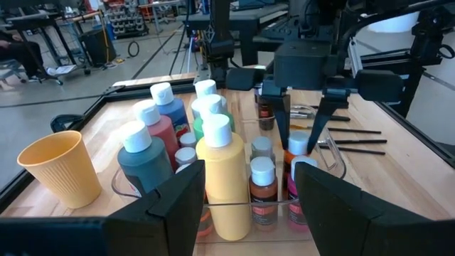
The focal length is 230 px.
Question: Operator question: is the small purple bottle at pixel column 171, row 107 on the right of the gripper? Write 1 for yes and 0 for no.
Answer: 0

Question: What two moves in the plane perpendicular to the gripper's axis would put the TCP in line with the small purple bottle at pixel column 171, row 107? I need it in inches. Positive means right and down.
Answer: -3.5, 0.9

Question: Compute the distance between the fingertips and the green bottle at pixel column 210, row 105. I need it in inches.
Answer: 6.1

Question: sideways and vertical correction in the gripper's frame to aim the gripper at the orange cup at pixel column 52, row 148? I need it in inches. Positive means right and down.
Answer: -11.2, 3.7

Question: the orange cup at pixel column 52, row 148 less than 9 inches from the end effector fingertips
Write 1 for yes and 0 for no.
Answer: 0

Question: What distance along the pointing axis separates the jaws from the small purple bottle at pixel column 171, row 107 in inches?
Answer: 8.3

